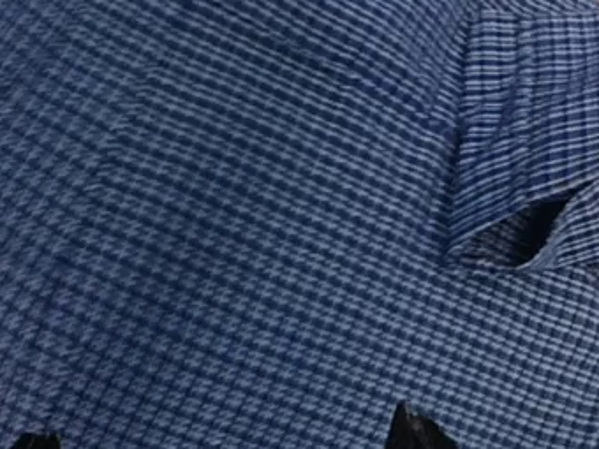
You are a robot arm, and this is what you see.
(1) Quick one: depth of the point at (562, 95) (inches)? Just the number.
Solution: 9.5
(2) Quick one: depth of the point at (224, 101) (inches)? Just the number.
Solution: 9.8
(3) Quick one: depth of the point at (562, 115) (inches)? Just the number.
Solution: 9.3
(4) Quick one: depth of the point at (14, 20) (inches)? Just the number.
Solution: 9.1
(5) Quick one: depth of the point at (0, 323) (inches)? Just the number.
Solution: 8.5
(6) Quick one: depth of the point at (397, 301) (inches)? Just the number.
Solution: 10.0
